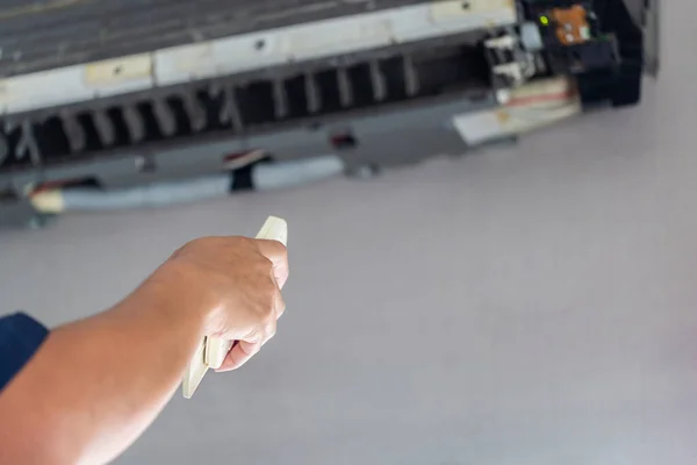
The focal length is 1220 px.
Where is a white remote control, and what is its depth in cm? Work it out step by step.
Location: (215, 344)
Opposite edges: (187, 398), (280, 219)
Size in the image = sqrt((280 - 187)^2 + (398 - 219)^2) = 202 px
Physical size ≈ 15.5 cm
Depth = focal length * physical size / size in the image = 1220 * 15.5 / 202 = 93.6 cm
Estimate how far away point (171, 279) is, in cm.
84.9
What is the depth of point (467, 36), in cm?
124.2
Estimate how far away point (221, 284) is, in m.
0.882
